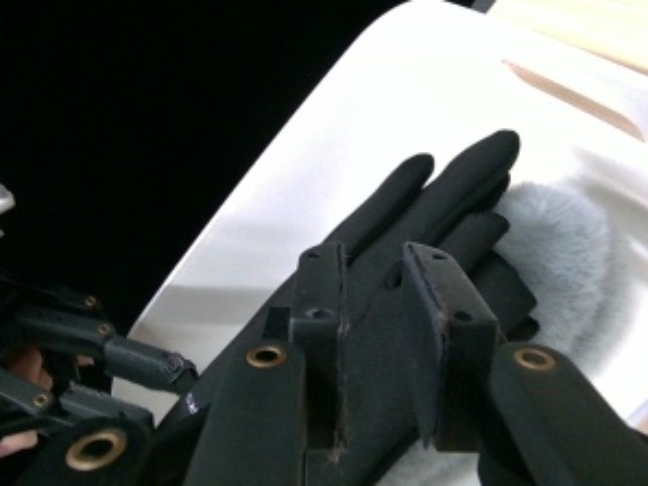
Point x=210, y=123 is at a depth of 71.2 centimeters.
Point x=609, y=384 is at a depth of 19.3 centimeters.
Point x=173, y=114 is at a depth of 68.4 centimeters.
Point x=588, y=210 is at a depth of 17.4 centimeters.
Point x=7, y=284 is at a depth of 24.7 centimeters.
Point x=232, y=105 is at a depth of 71.2 centimeters.
